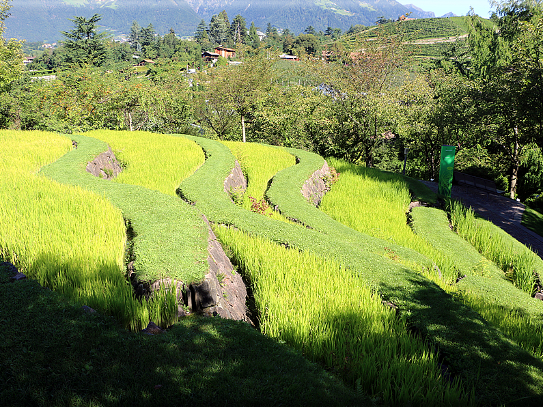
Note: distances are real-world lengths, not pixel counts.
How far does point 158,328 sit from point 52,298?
1138 mm

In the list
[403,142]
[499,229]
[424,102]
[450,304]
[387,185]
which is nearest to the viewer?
[450,304]

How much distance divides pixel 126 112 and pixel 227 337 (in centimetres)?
2090

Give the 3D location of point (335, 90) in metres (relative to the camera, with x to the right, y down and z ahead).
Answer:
(4.07, -7.22, 21.27)

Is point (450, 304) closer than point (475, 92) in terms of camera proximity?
Yes

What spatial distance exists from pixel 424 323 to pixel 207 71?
2503cm

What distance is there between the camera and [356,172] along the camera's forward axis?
44.5 feet

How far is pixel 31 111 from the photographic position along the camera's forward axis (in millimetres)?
22363

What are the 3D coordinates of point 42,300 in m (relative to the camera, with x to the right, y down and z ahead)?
(-2.36, 1.00, 3.55)

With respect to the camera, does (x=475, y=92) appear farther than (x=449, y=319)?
Yes

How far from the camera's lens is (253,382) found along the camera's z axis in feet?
9.21

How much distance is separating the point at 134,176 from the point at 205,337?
7.95m

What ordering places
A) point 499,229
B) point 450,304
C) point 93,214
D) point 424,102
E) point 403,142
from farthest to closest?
point 403,142 > point 424,102 > point 499,229 > point 93,214 > point 450,304

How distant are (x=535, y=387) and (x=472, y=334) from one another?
802 mm

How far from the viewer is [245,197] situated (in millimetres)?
9785

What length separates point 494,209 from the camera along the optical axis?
12235 mm

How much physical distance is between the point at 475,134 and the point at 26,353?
17.1 m

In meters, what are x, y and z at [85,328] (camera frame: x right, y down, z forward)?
(-1.75, 1.17, 3.21)

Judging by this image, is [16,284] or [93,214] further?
[93,214]

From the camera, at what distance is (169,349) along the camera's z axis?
3133 millimetres

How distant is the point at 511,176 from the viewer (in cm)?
1608

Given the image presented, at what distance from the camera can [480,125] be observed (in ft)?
45.6

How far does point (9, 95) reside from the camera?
21.6 m
